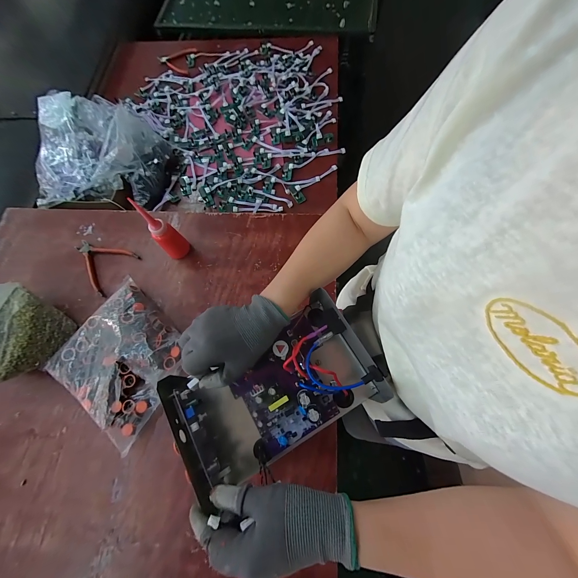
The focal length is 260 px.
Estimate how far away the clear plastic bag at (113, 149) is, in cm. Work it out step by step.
Edge pixels: (36, 160), (175, 160)
Physical size across the line of sight ≈ 37.5 cm
Size in pixels = 175 − 36 = 139 px
Distance from the camera = focal length × physical size / size in pixels = 260 × 37.5 / 139 = 70.1 cm
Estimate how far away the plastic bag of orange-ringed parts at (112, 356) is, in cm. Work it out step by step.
Edge pixels: (170, 321), (85, 411)
Physical size across the line of sight ≈ 22.5 cm
Size in pixels = √((170 − 85)² + (411 − 321)²) = 124 px
Distance from the camera = focal length × physical size / size in pixels = 260 × 22.5 / 124 = 47.2 cm
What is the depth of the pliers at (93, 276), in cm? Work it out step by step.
Edge pixels: (134, 252), (96, 292)
Physical size across the line of sight ≈ 12.2 cm
Size in pixels = √((134 − 96)² + (292 − 252)²) = 55 px
Distance from the camera = focal length × physical size / size in pixels = 260 × 12.2 / 55 = 57.7 cm
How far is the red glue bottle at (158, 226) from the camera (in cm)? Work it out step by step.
Edge pixels: (127, 197), (186, 256)
Physical size across the line of sight ≈ 16.0 cm
Size in pixels = √((186 − 127)² + (256 − 197)²) = 83 px
Distance from the camera = focal length × physical size / size in pixels = 260 × 16.0 / 83 = 50.1 cm
